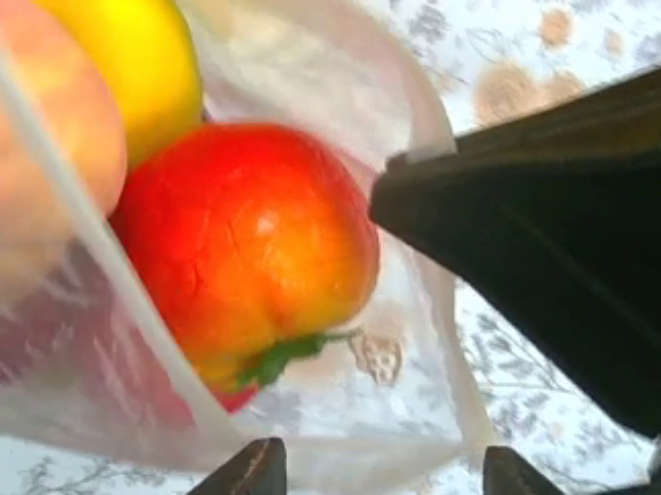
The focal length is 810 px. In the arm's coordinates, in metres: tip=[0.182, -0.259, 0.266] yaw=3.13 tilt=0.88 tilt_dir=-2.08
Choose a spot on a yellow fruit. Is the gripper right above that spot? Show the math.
Yellow fruit: at (121, 17)
Spot straight below the gripper: (242, 401)
Offset right in the picture ~ -0.026 m
Offset up in the picture ~ 0.097 m
Picture right, in the arm's axes = (cos(yaw), sin(yaw)) = (cos(3.13), sin(3.13)) = (-1.000, 0.012)
Picture up, in the arm's axes = (-sin(yaw), cos(yaw)) = (-0.012, -1.000)
Move = offset right * picture right + offset up * picture up = -0.026 * (-1.000, 0.012) + 0.097 * (-0.012, -1.000) = (0.025, -0.097) m
Goal = tip + move = (0.182, -0.259) + (0.025, -0.097) = (0.207, -0.356) m
Length of the move = sqrt(0.025**2 + (-0.097)**2) = 0.100 m
Lined up (within 0.02 m)? 0.100 >= 0.02, so no
